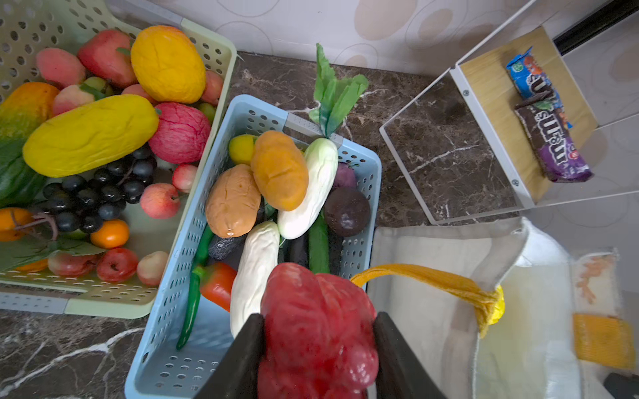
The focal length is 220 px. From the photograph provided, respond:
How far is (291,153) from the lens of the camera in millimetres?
235

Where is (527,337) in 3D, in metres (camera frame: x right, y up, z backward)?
(0.239, -0.145, -0.252)

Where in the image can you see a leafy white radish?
(311, 186)

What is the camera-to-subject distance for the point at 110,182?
241 mm

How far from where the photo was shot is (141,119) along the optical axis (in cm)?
21.5

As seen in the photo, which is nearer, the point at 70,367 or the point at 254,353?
the point at 254,353

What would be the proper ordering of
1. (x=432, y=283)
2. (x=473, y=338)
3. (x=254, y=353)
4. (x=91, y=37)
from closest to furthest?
(x=254, y=353), (x=473, y=338), (x=432, y=283), (x=91, y=37)

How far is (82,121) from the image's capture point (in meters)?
0.199

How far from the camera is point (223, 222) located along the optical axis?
0.756 feet

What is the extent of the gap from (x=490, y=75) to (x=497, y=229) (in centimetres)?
23.3

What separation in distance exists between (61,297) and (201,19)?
35.8 cm

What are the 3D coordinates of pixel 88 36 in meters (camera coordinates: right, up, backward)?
(-0.292, 0.196, -0.283)

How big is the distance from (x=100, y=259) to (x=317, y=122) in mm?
276

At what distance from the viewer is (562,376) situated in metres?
0.222

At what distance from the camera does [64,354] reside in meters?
0.232

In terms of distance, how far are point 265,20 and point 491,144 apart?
0.372 m

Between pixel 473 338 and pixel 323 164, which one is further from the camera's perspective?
pixel 323 164

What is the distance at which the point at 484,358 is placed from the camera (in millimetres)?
291

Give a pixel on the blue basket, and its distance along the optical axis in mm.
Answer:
(165, 311), 217 mm
